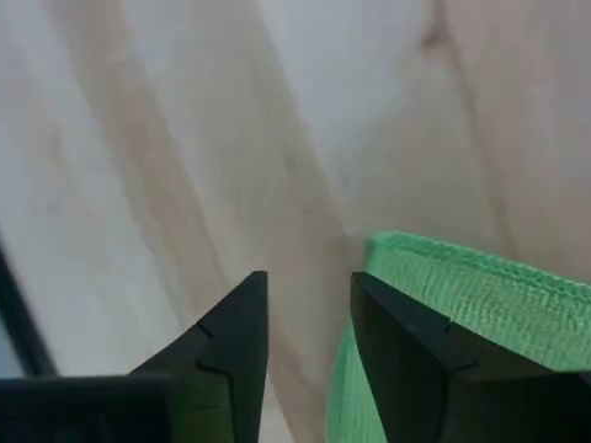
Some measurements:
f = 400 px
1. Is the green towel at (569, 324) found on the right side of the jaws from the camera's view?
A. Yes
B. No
A
